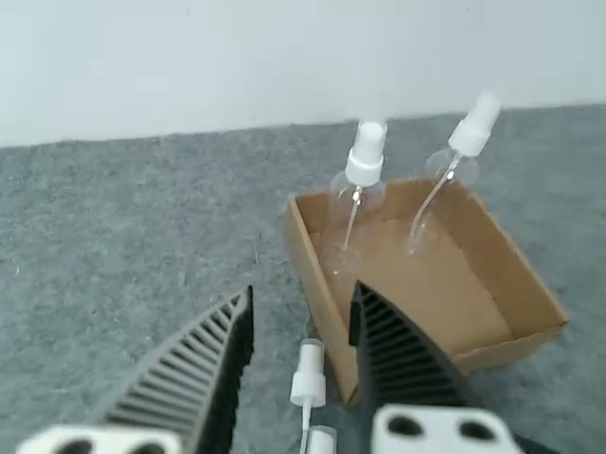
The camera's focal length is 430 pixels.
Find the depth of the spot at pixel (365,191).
275 mm

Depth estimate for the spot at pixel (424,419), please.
73 mm

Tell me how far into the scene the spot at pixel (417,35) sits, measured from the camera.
408 mm

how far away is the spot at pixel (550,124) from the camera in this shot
434 mm

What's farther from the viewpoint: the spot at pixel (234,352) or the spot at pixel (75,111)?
the spot at pixel (75,111)

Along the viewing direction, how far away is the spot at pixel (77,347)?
280 mm

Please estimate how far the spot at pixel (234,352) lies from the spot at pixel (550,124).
447 mm

